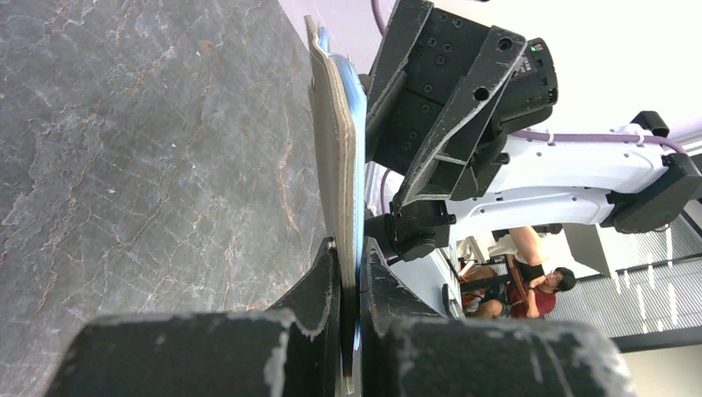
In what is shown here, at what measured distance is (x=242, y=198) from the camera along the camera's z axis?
0.357m

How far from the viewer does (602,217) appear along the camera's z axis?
0.430 meters

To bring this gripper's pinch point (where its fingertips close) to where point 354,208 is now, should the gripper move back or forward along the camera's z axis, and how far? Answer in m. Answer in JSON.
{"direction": "back", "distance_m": 0.051}

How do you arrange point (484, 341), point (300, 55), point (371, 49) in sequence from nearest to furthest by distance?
point (484, 341)
point (300, 55)
point (371, 49)

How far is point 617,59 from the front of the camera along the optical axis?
604 millimetres

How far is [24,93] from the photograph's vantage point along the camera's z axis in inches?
8.46

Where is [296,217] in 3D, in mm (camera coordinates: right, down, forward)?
(-72, 22, 431)

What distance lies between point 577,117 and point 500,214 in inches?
15.62

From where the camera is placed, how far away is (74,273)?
0.683 feet

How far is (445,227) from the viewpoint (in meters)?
0.439

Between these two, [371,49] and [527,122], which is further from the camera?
[371,49]

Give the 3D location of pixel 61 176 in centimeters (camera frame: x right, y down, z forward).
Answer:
(-18.2, -1.4, 21.8)

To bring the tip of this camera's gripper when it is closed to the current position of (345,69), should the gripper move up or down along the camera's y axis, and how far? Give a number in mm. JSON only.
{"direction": "up", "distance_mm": 59}

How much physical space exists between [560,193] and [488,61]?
0.292m

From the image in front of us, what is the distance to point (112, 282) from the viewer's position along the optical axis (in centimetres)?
22.5

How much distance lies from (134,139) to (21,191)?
3.36 inches

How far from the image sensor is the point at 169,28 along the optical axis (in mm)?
341

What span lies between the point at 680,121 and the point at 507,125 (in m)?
0.613

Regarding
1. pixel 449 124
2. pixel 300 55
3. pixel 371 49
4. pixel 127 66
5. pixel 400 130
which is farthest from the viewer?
pixel 371 49

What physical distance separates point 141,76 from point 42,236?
0.509ft

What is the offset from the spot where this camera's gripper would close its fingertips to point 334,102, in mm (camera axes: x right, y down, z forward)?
(-4, -45, -51)

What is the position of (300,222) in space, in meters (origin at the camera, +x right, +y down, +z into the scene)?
(-0.069, 0.027, 0.433)

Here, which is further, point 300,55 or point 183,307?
point 300,55

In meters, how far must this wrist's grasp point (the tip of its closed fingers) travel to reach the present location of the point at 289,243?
0.264

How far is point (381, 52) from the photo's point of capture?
0.203 m

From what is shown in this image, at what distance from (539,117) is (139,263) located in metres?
0.331

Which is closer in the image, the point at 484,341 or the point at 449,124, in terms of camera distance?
the point at 484,341
